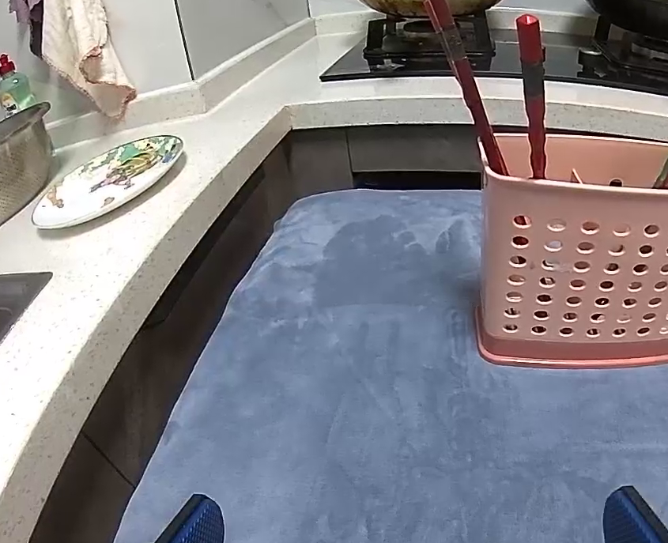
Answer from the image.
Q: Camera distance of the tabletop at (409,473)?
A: ~267 millimetres
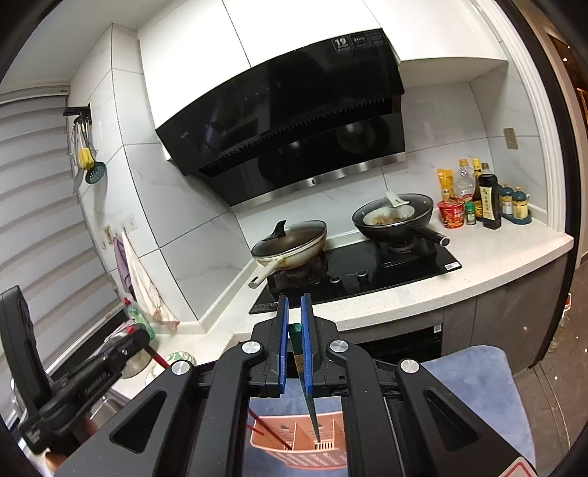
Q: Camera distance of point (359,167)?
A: ~932 millimetres
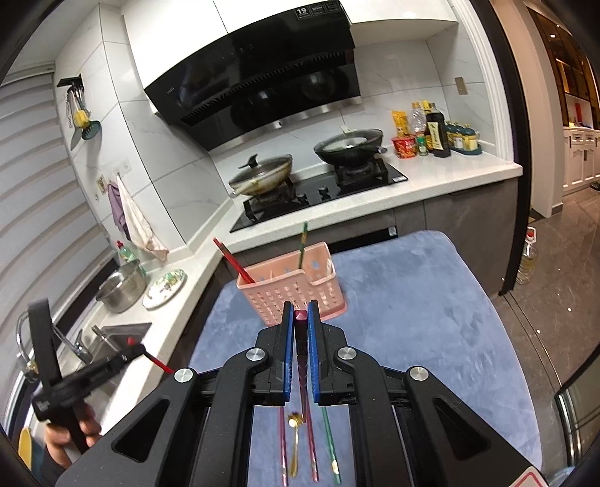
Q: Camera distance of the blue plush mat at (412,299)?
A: ~433 millimetres
